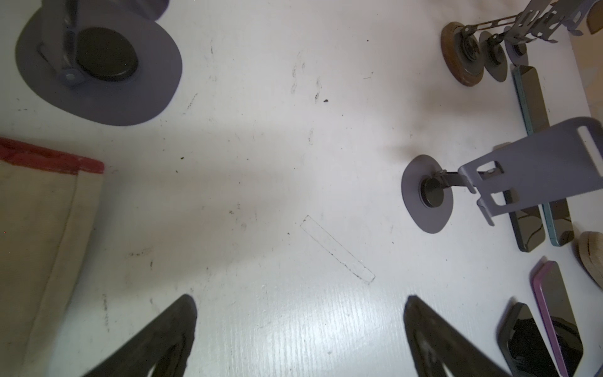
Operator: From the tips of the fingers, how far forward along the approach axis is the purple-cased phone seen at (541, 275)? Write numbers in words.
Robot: Six inches.
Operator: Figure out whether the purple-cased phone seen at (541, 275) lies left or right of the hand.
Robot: Right.
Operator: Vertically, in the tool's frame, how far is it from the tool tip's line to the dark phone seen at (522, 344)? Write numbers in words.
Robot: Eight inches down.
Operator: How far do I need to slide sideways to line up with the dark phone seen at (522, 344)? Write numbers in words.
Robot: Eleven inches right.
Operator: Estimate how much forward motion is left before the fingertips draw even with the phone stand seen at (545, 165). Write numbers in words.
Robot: Four inches.
